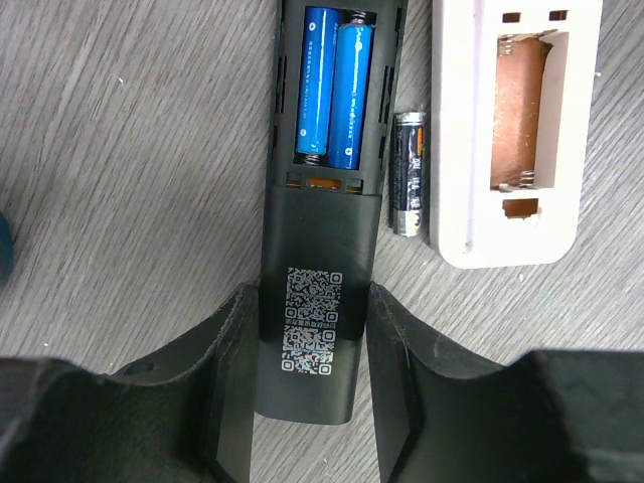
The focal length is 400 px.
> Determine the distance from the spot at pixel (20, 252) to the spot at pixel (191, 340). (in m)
0.099
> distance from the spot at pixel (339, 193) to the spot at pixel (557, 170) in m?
0.070
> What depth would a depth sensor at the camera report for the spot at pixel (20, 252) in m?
0.144
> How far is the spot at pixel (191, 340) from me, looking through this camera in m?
0.090
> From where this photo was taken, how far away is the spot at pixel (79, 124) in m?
0.132
